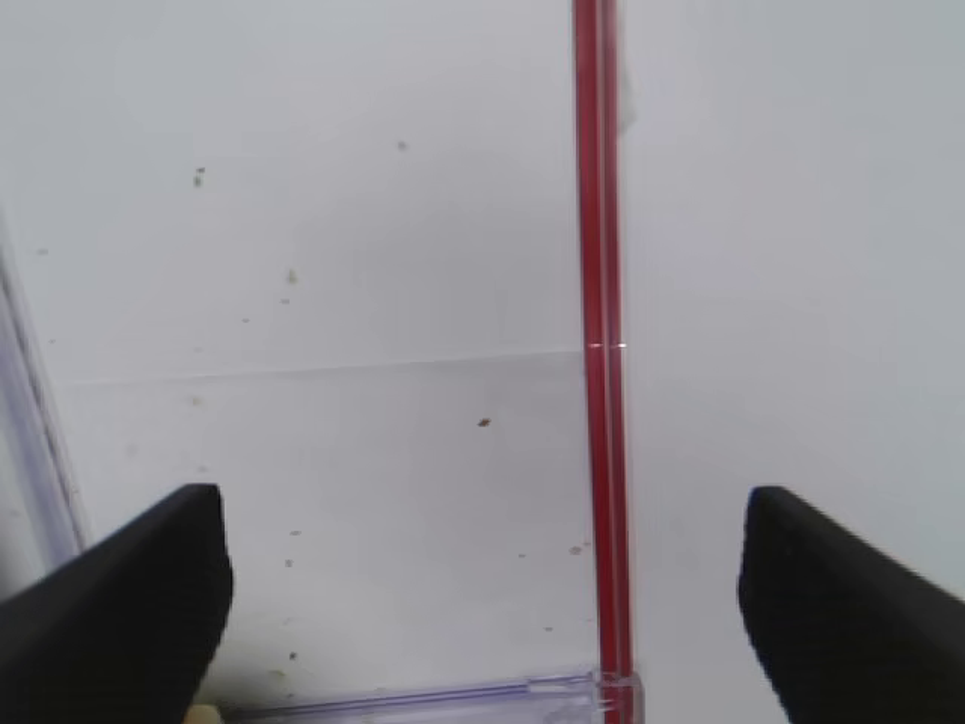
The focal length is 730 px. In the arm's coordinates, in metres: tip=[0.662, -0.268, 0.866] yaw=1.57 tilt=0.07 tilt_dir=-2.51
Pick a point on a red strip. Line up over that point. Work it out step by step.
Red strip: pixel (614, 584)
Spot straight below the gripper: (498, 350)
Offset right in the image ≈ 0.038 m
Offset up in the image ≈ -0.078 m
Image right, in the arm's axes = (cos(yaw), sin(yaw)) = (cos(1.57), sin(1.57)) = (0.001, 1.000)
Image up, in the arm's axes = (-sin(yaw), cos(yaw)) = (-1.000, 0.001)
Move = offset right × image right + offset up × image up = 0.038 × (0.001, 1.000) + (-0.078) × (-1.000, 0.001) = (0.078, 0.038) m
Goal = tip + move = (0.662, -0.268) + (0.078, 0.038) = (0.740, -0.230) m
Length of the move = √(0.078² + 0.038²) = 0.087 m
Already lined up (within 0.02 m)? 0.087 ≥ 0.02, so no
